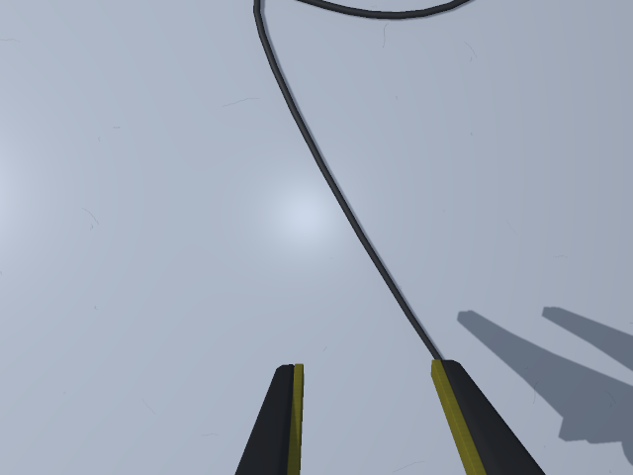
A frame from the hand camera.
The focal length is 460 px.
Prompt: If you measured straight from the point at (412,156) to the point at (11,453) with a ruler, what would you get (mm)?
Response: 231

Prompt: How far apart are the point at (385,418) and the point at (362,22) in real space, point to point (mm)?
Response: 195

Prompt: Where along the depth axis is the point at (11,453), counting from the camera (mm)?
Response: 205

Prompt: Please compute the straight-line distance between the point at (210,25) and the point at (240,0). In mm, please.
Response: 18

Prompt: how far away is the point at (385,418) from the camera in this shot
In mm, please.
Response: 229

